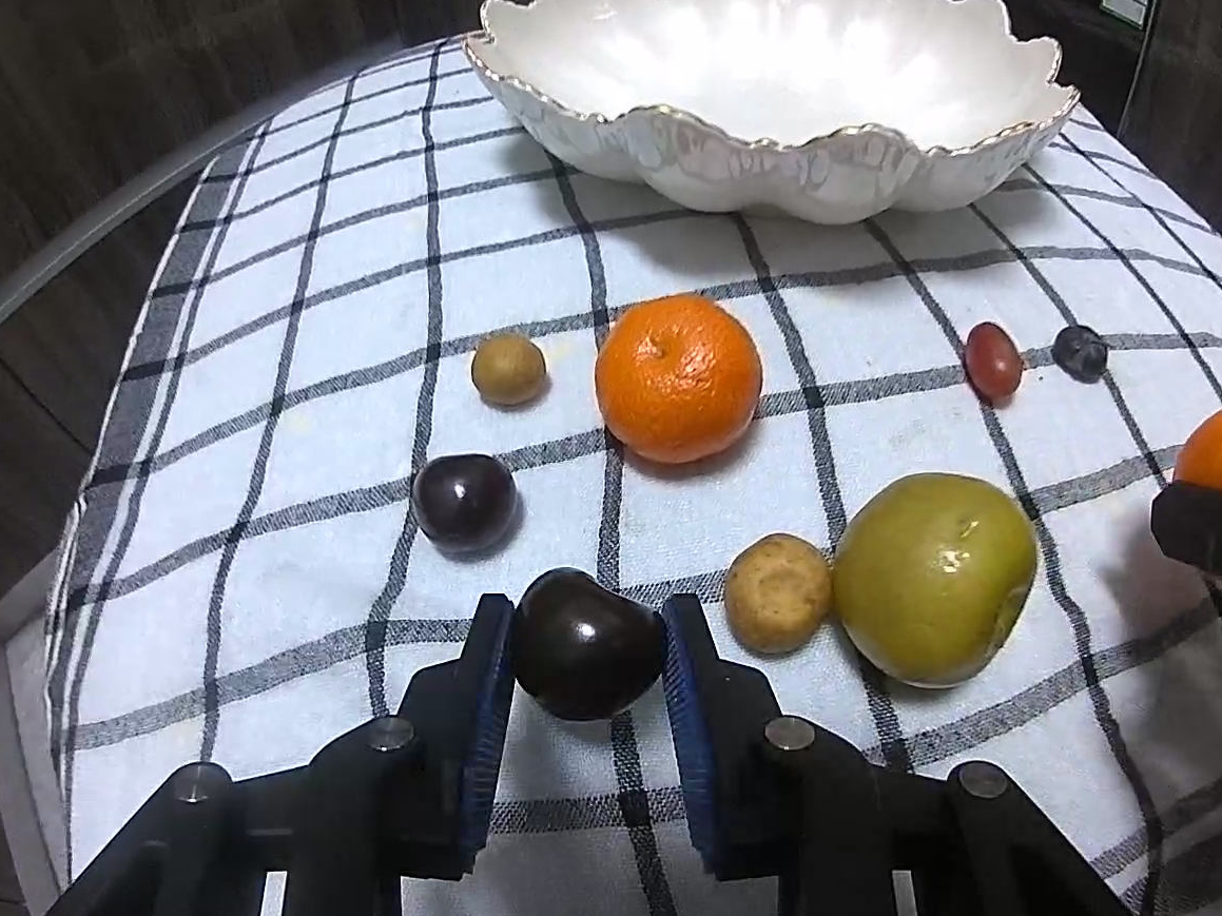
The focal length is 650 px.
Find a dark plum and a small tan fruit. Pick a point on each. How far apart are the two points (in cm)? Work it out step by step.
Dark plum: pixel (463, 503), depth ≈ 16.5 cm
Small tan fruit: pixel (508, 369), depth ≈ 19.5 cm
Offset across the image ≈ 3.9 cm
Depth offset = 19.5 - 16.5 = 3.0 cm
Straight-line distance = sqrt(offset across the image^2 + depth offset^2) = sqrt(3.9^2 + 3.0^2) = 4.9 cm
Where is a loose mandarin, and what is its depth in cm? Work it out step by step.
Location: (677, 377)
Edges: (662, 297), (695, 463)
Size in the image = sqrt((695 - 662)^2 + (463 - 297)^2) = 169 px
Physical size ≈ 4.6 cm
Distance = focal length * physical size / size in the image = 650 * 4.6 / 169 = 17.7 cm
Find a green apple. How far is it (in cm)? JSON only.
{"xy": [934, 578], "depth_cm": 11.1}
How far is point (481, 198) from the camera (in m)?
0.28
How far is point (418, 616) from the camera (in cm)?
16.5
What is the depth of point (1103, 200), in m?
0.23
